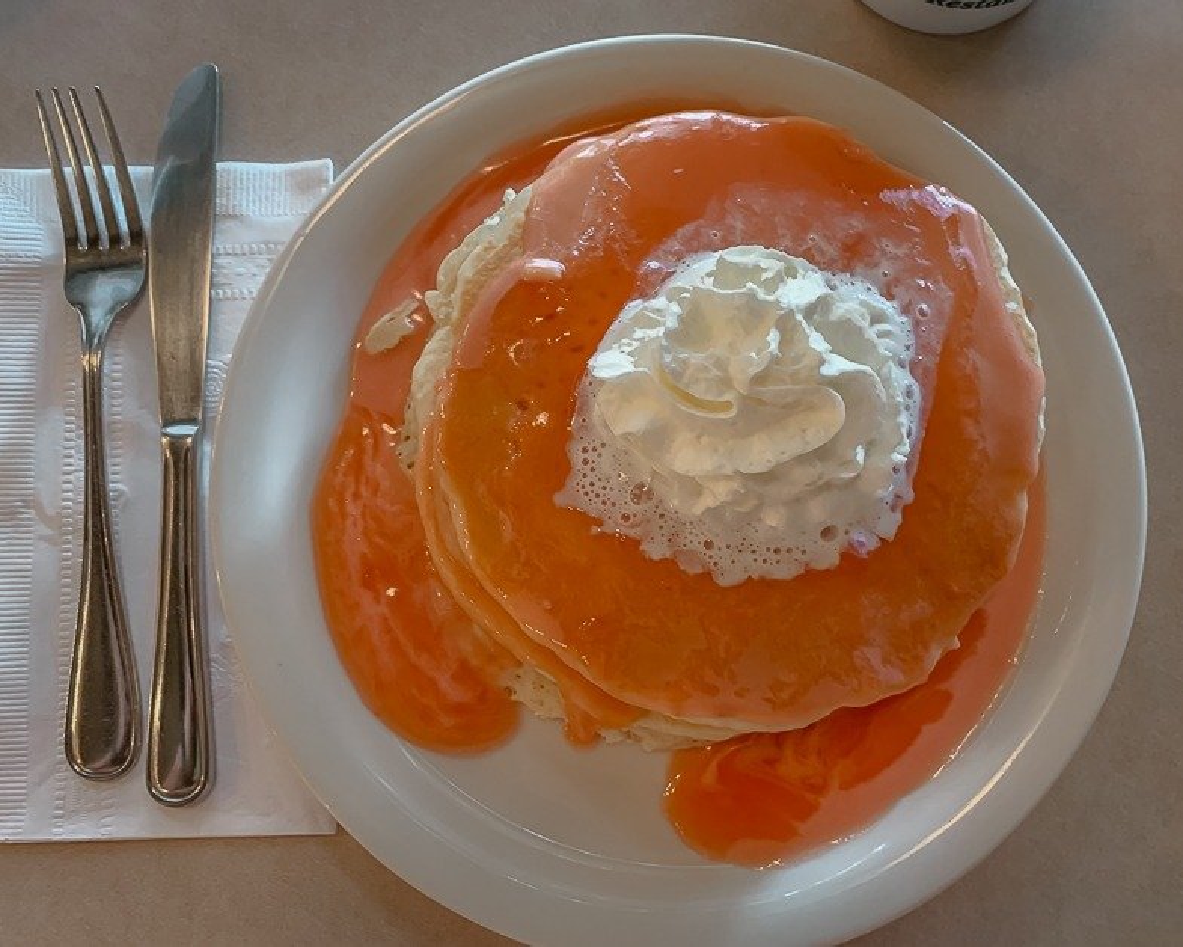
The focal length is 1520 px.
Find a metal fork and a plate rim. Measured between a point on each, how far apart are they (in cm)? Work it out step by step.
Metal fork: pixel (97, 309), depth ≈ 44.7 cm
Plate rim: pixel (1031, 787), depth ≈ 41.5 cm
Gap in the image plane ≈ 29.7 cm
Depth gap = 44.7 − 41.5 = 3.2 cm
Total distance = √(gap in the image plane² + depth gap²) = √(29.7² + 3.2²) = 29.9 cm
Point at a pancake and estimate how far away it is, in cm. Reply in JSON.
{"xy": [457, 510], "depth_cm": 39.8}
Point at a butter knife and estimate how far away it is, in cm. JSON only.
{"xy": [184, 438], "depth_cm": 43.9}
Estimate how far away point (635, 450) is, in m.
0.386
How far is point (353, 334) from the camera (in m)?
0.436
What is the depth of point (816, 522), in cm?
38.7
